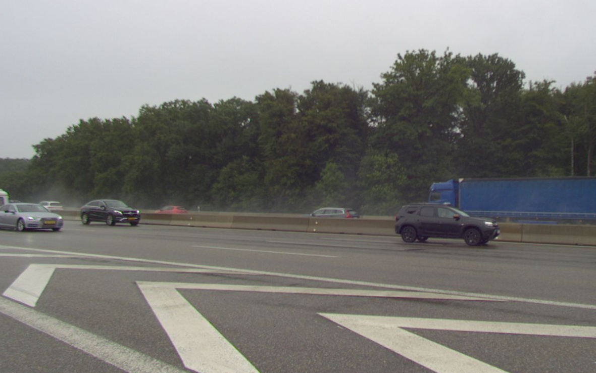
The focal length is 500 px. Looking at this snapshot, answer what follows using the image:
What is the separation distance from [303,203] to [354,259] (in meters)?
66.8

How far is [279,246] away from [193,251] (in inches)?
133

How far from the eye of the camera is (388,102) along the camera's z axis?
70.5 metres

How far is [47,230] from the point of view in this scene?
1086 inches

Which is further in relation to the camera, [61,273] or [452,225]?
[452,225]

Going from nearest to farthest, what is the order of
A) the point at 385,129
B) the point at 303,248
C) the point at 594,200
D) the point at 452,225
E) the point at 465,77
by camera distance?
the point at 303,248 < the point at 452,225 < the point at 594,200 < the point at 465,77 < the point at 385,129

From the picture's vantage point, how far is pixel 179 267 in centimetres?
1122

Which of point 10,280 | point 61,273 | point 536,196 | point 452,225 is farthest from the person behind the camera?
point 536,196

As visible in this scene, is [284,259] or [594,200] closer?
[284,259]

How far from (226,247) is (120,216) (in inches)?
812

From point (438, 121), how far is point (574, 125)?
71.8 feet

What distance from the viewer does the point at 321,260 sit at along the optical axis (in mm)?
12937

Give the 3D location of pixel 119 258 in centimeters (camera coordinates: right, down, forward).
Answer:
(-449, 178, 1353)

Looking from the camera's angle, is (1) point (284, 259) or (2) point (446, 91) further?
(2) point (446, 91)

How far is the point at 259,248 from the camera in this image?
57.0 ft

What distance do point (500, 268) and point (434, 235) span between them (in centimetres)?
862

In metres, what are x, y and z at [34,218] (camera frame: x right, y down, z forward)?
(-12.90, 1.50, 26.67)

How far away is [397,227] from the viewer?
68.2 ft

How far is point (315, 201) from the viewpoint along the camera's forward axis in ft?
261

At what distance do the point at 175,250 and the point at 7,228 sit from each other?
1505cm

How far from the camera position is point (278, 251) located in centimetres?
1581

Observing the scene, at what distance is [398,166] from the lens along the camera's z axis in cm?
7139

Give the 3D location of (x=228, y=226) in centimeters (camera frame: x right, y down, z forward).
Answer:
(-431, 247, 3287)
